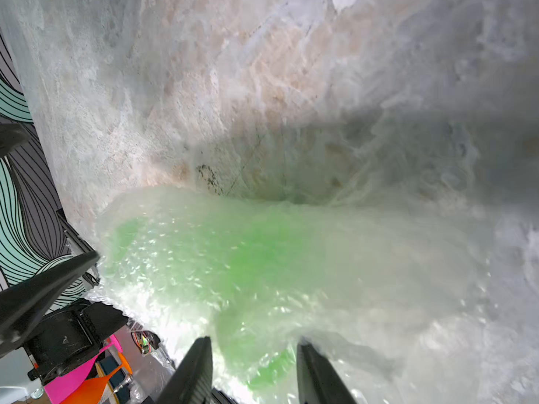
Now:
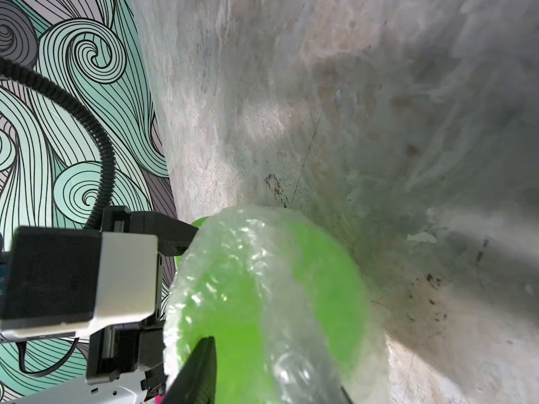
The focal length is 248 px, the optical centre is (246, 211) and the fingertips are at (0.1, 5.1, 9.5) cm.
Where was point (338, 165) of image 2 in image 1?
[277, 176]
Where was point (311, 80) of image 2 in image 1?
[260, 99]
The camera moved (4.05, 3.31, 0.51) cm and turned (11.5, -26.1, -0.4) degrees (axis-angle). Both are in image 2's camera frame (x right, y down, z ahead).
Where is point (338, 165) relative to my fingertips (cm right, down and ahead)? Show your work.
In image 1: (277, 176)
Lens distortion: small
Without the rotation = (277, 176) rotated by (-11.5, 26.1, 0.4) degrees = (408, 226)
Disparity in x = 408 - 338 = 70 px
Pixels from centre = 408 - 246 = 162 px
Depth = (focal length * move right - pixels from centre * move ahead) / disparity = (248 * 4.05 - 162 * 0.51) / 70 = (1004.4 - 82.62) / 70 = 921.78 / 70 = 13.2 cm
Right of the camera = (x - centre x) * depth / focal length = (338 - 246) * 13.2 / 248 = 4.9 cm
Down from the camera = (y - centre y) * depth / focal length = (165 - 211) * 13.2 / 248 = -2.4 cm
Offset = (right, down, depth) - fingertips = (4.9, -2.4, 13.2) - (0.1, 5.1, 9.5) = (4.8, -7.5, 3.7) cm
Between the fingers? no
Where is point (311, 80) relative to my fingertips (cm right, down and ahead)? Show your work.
In image 1: (260, 99)
Lens distortion: small
Without the rotation = (260, 99) rotated by (-11.5, 26.1, 0.4) degrees = (381, 145)
Disparity in x = 381 - 311 = 70 px
Pixels from centre = 381 - 246 = 135 px
Depth = (focal length * move right - pixels from centre * move ahead) / disparity = (248 * 4.05 - 135 * 0.51) / 70 = (1004.4 - 68.85) / 70 = 935.55 / 70 = 13.4 cm
Right of the camera ≈ 3.5 cm
Down from the camera ≈ -6.5 cm
Offset = (right, down, depth) - fingertips = (3.5, -6.5, 13.4) - (0.1, 5.1, 9.5) = (3.4, -11.6, 3.9) cm
Between the fingers? no
